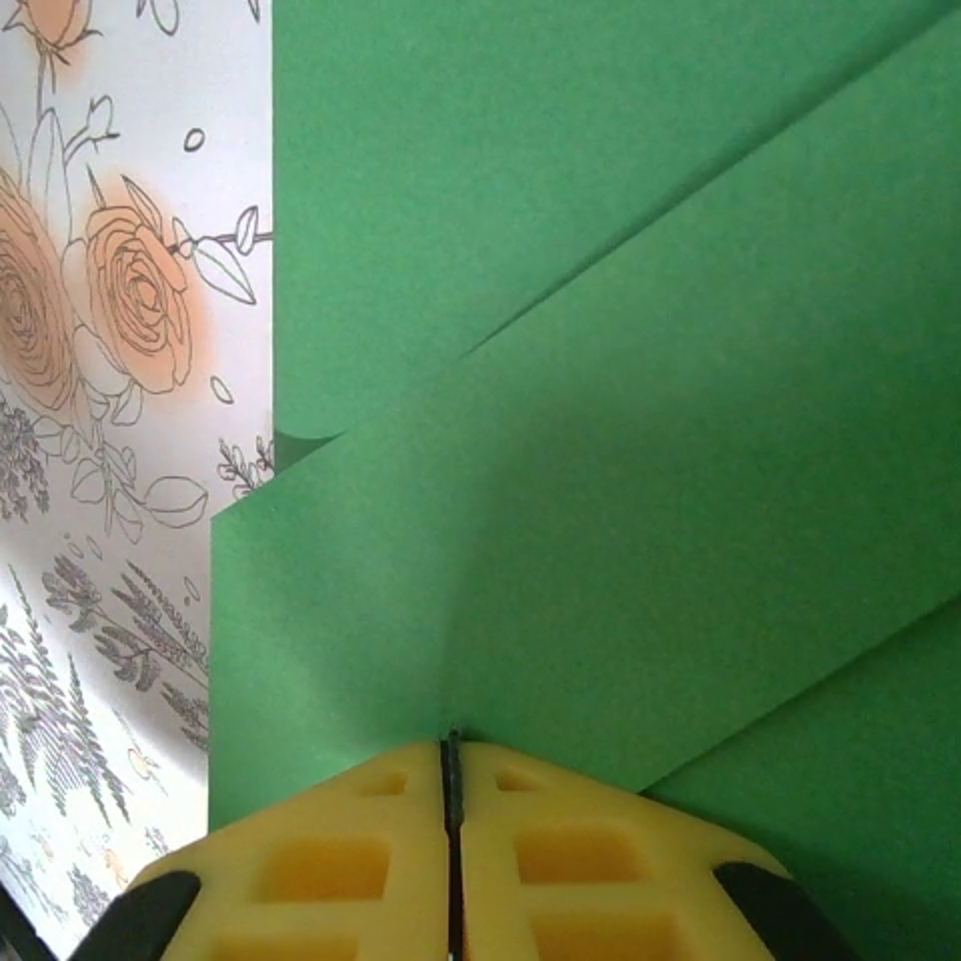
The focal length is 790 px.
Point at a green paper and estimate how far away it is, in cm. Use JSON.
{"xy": [789, 421], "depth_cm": 5.5}
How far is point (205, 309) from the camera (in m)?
0.10
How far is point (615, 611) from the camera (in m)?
0.07
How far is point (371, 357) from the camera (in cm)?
8.1
